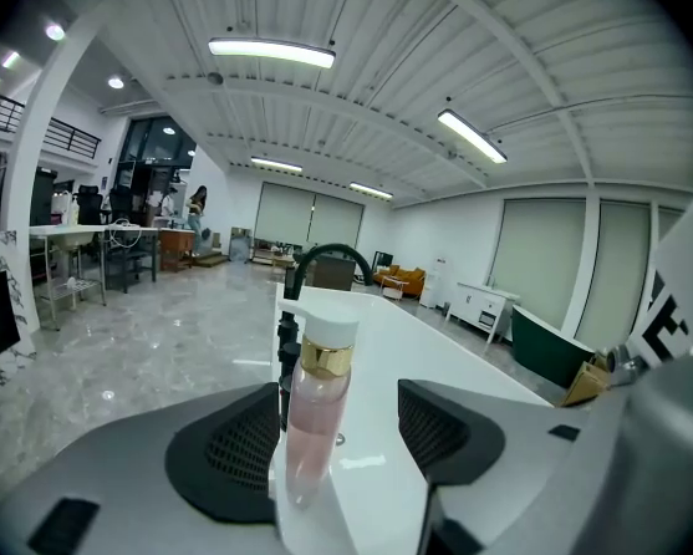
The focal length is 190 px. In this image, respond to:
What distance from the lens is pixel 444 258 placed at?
4208 millimetres

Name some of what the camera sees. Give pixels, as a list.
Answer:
- bottle [312,427]

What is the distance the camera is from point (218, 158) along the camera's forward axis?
4.007 meters

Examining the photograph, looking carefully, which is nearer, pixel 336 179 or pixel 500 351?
pixel 500 351

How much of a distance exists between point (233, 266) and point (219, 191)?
95.30 inches

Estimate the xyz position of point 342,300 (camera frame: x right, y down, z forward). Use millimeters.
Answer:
(-25, 155, 1254)

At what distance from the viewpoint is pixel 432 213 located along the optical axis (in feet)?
15.597

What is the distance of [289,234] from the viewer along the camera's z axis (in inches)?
205.46

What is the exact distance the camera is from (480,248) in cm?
337.0

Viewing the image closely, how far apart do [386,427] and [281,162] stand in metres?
5.127

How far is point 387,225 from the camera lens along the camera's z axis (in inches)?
230.23

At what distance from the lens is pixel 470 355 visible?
623 millimetres

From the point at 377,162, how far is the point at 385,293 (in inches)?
121.20

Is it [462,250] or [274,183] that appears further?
[274,183]

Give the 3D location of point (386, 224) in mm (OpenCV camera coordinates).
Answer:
(1261, -1693, 5840)

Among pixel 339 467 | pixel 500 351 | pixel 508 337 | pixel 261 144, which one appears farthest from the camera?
pixel 261 144

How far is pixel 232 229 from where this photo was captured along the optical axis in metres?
4.897

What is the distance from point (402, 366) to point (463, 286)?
2849 mm
